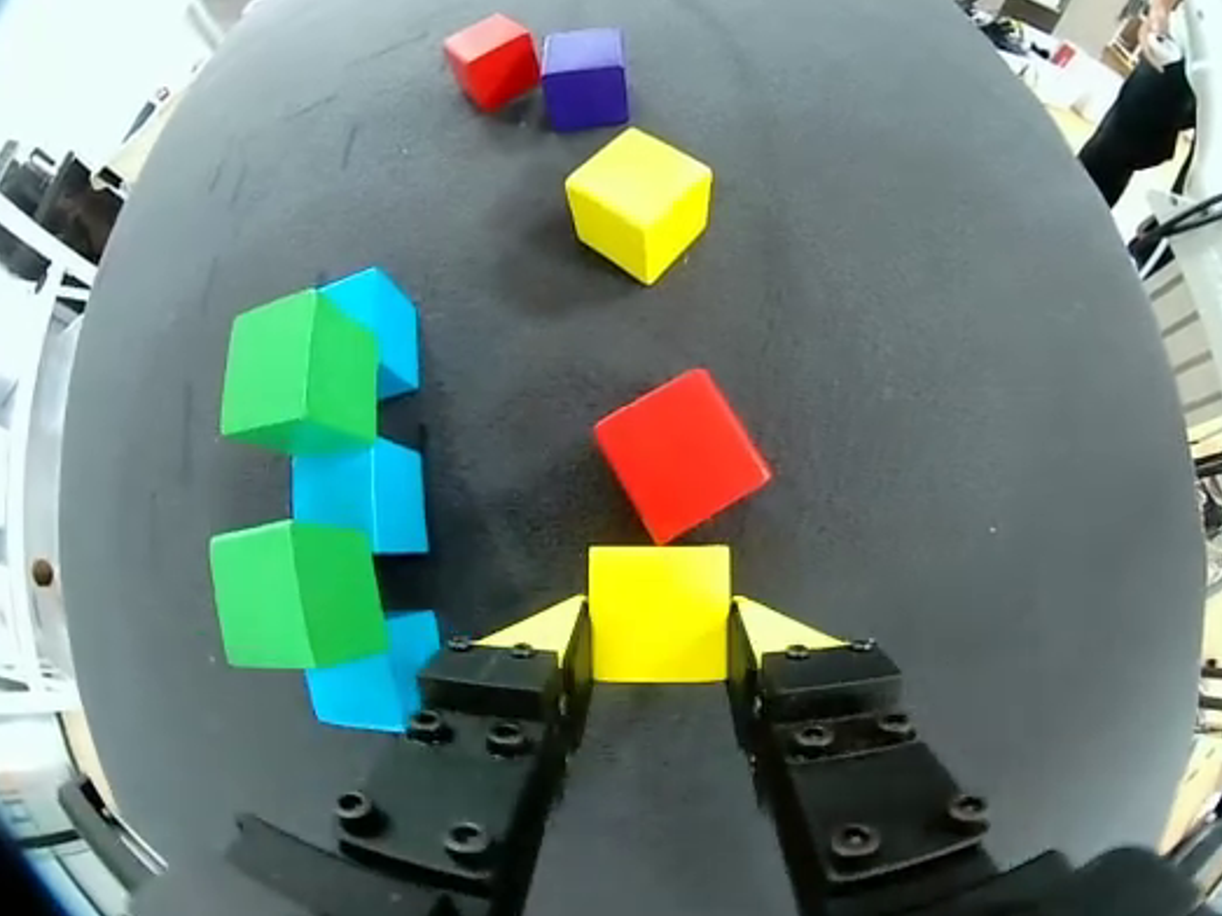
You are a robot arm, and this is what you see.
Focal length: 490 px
<question>To bring the green cube at pixel (295, 583) toward the yellow cube at pixel (660, 599), should the gripper drag it rightward in the image?</question>
<answer>yes</answer>
<question>A cursor meant for the green cube at pixel (295, 583) was placed on the purple cube at pixel (585, 96) by mistake. Which direction, as seen in this photo, corrects it: right or left?</question>
<answer>left</answer>
<question>Would a depth camera at this viewpoint give the green cube at pixel (295, 583) a lesser depth reading than the purple cube at pixel (585, 96)?</question>
<answer>yes</answer>
